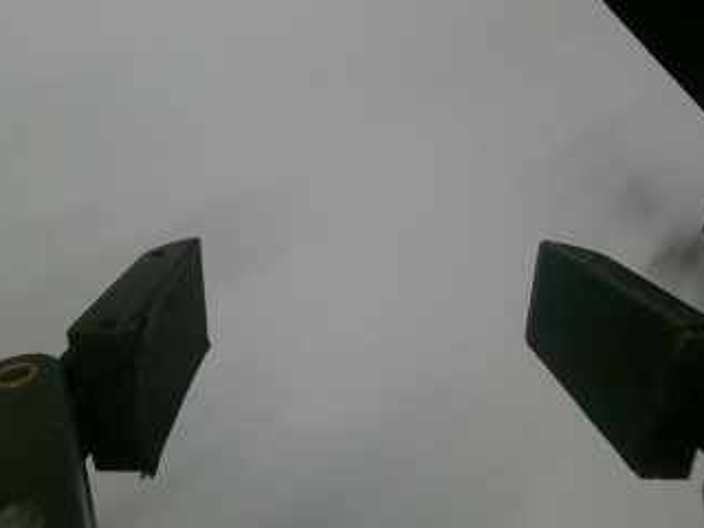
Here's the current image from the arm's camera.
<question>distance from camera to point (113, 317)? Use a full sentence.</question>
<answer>Point (113, 317) appears at a camera distance of 68 mm.</answer>
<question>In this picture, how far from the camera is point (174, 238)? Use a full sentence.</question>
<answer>The camera depth at point (174, 238) is 186 mm.</answer>
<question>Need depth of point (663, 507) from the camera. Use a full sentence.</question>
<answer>From the viewpoint of this photo, point (663, 507) is 246 mm away.</answer>
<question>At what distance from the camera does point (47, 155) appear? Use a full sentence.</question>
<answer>Along the camera's viewing axis, point (47, 155) is 176 mm out.</answer>
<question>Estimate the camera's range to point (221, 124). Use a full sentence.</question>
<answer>As far as I can tell, point (221, 124) is 218 mm from the camera.</answer>
